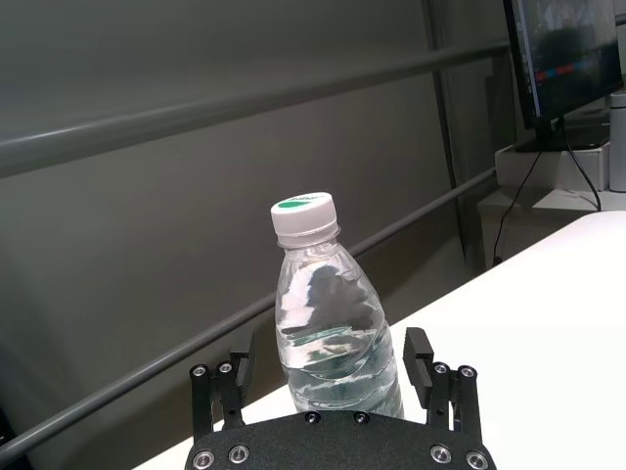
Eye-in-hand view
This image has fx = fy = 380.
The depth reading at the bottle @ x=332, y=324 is 17.8 cm.
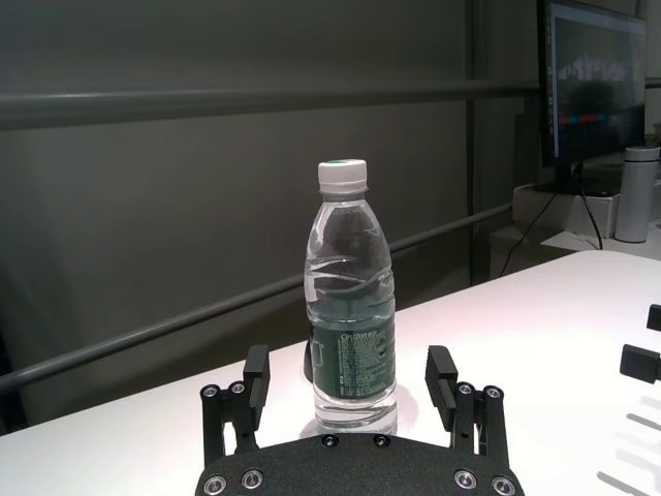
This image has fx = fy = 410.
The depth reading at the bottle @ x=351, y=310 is 26.8 cm.
